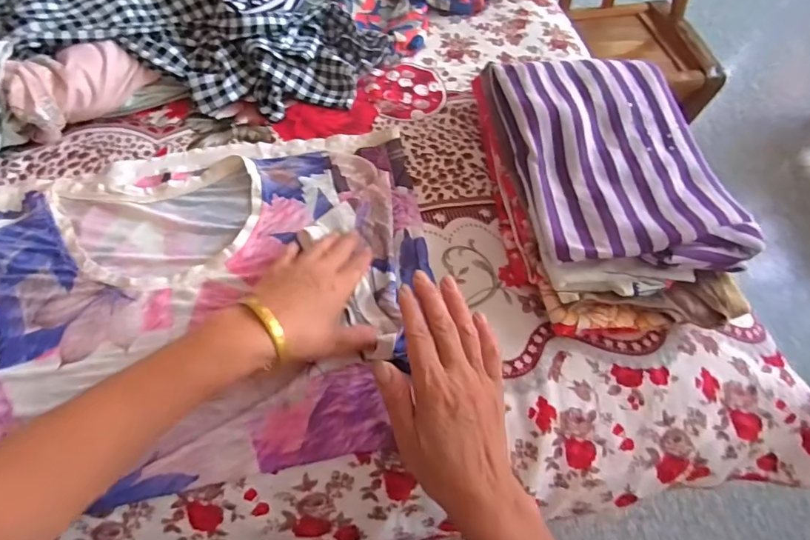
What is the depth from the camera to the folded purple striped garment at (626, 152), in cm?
45.4
